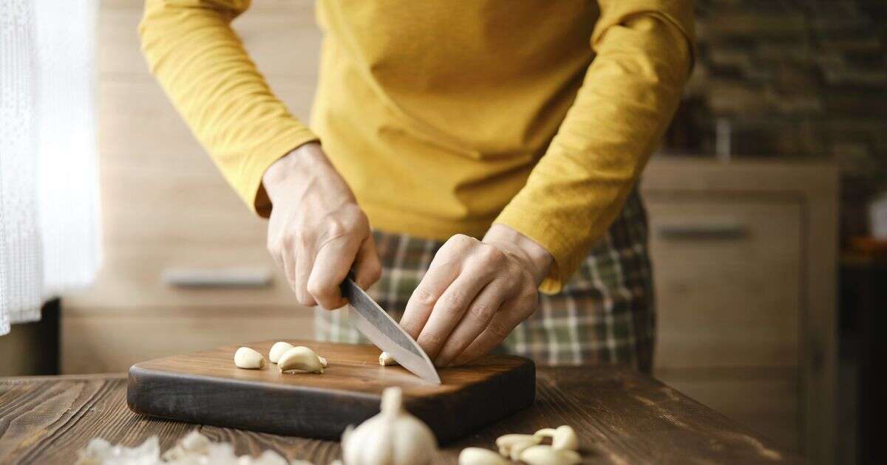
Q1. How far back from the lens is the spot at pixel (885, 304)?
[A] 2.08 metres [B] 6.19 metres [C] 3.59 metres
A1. A

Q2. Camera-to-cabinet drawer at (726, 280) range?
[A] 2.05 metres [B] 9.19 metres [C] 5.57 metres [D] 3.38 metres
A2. A

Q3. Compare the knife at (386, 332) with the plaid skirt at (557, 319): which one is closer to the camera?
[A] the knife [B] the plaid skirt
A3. A

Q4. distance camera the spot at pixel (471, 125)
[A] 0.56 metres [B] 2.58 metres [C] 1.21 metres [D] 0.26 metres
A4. C

